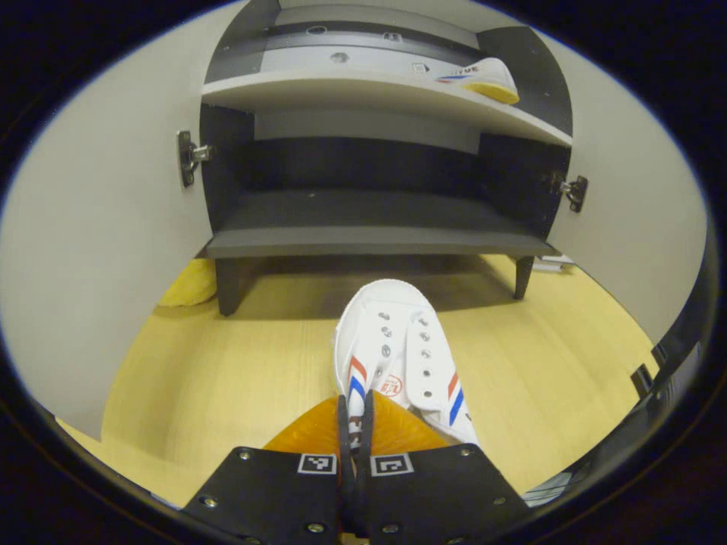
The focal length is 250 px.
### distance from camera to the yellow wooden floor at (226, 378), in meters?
0.214 m

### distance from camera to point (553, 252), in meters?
0.293 m

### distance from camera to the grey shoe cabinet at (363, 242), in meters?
0.241 m

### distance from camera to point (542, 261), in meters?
0.450 m

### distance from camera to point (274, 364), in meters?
0.242 m

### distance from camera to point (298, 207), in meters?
0.326 m

